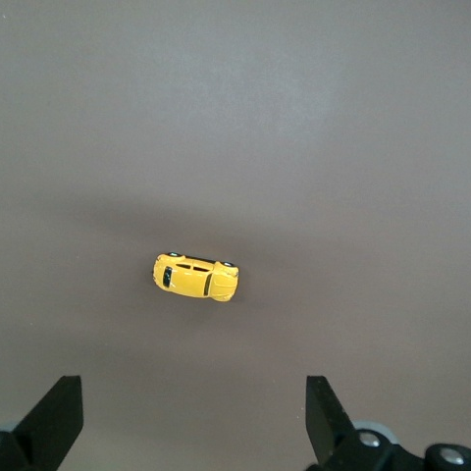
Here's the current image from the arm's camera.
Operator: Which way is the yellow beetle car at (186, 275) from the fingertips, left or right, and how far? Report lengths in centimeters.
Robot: I'd say 2.8 centimeters left.
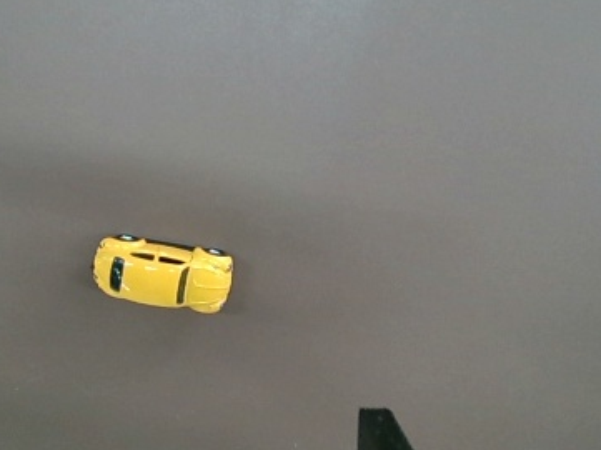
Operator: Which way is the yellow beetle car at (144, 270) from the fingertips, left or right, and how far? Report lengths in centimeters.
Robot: I'd say 3.8 centimeters left.
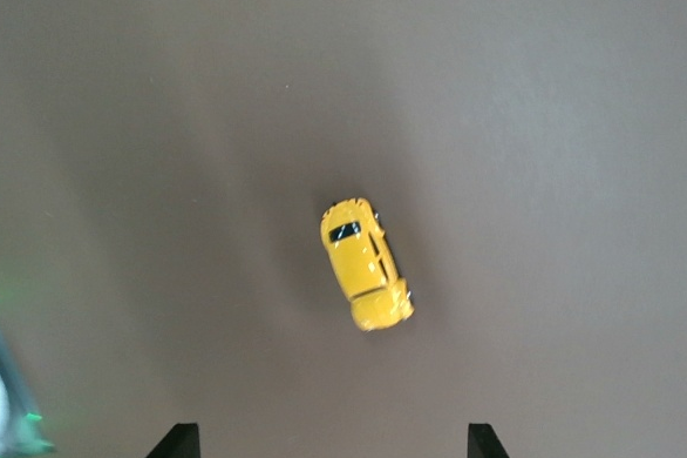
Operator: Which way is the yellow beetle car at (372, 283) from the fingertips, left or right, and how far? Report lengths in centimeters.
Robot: I'd say 1.6 centimeters right.
